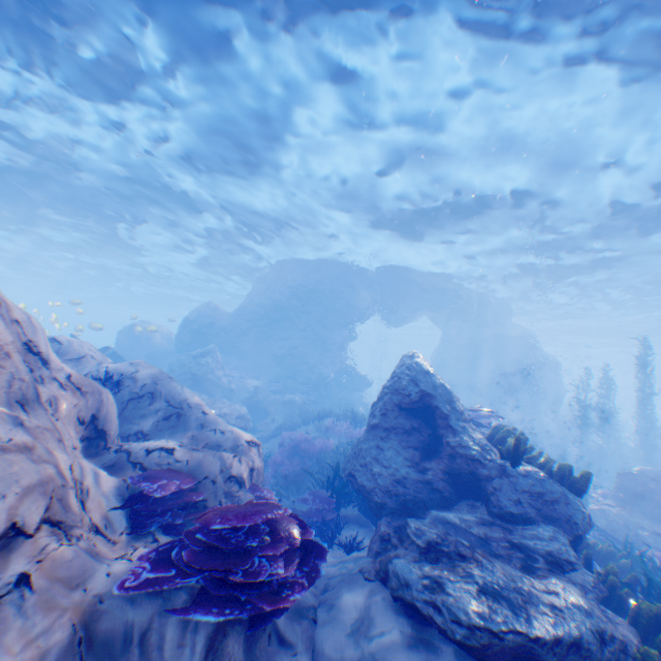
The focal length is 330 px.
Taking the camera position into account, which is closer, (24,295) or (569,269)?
(569,269)

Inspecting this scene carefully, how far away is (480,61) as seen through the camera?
895 cm

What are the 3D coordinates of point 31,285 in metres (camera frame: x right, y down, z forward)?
(-43.91, -6.60, 48.53)

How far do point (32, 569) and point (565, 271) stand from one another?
89.5 ft

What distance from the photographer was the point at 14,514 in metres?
2.95

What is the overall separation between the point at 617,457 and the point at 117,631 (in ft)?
88.7

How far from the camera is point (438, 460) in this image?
6.73 meters

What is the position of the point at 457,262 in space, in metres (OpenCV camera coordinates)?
(8.72, -4.66, 22.78)

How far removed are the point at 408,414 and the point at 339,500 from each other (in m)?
3.61

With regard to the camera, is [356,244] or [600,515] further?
[356,244]

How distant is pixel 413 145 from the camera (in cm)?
1228

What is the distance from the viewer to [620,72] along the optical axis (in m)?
8.84

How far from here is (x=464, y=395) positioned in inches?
1143

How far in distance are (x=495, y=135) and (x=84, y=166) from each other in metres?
18.4

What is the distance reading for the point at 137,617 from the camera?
2896 mm

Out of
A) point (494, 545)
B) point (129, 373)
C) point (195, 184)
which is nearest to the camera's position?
point (494, 545)

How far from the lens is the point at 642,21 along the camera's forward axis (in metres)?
7.62

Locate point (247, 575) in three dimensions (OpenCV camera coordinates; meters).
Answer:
(-0.79, 2.34, 3.15)

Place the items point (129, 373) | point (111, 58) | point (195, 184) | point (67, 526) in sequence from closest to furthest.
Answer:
point (67, 526)
point (129, 373)
point (111, 58)
point (195, 184)

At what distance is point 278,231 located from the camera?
21.0 meters

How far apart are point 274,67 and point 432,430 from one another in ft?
36.2

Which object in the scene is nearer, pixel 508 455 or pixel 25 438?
pixel 25 438

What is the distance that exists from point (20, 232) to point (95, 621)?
34627 mm
